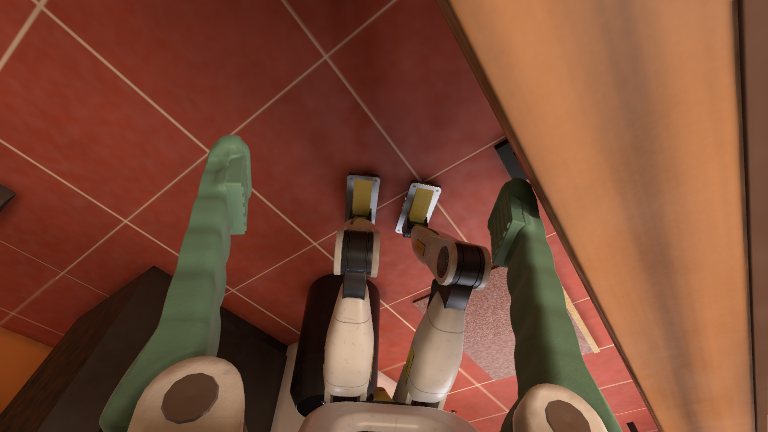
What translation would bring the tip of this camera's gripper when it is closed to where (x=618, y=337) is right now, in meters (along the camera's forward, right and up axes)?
(0.026, 0.143, -0.089)

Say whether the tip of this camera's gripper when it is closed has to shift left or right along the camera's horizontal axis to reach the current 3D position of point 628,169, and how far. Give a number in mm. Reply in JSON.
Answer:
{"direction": "right", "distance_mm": 96}

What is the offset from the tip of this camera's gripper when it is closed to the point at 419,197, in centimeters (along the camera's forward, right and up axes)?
(94.9, 12.1, 4.5)

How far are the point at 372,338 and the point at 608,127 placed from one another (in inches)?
26.91

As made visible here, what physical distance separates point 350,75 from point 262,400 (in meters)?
1.383

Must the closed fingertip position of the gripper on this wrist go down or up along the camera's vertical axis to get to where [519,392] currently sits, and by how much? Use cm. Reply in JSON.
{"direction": "down", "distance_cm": 6.8}

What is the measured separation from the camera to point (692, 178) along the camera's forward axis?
0.131 m

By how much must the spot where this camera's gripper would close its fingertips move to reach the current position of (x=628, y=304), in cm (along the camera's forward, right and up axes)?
(0.5, 13.4, -6.4)

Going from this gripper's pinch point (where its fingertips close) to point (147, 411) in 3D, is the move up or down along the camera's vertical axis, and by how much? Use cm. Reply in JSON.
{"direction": "down", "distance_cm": 5.1}

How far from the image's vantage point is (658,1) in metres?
0.094

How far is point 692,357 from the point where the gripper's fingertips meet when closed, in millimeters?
231

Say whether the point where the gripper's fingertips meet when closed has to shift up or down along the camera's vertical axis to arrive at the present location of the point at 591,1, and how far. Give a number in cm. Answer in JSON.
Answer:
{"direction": "up", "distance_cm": 4.4}

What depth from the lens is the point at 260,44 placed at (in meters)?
0.861

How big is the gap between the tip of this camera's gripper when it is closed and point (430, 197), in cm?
96.6

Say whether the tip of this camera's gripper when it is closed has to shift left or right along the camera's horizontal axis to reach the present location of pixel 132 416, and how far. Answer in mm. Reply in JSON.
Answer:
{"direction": "left", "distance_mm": 41}

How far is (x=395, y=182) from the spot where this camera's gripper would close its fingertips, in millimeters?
955

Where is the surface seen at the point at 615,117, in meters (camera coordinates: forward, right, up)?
(0.116, 0.079, 0.034)

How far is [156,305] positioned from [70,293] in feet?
1.719

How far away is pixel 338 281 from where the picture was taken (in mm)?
1360

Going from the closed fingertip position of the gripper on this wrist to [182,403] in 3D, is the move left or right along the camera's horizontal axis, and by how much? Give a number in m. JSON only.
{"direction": "left", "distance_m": 0.033}
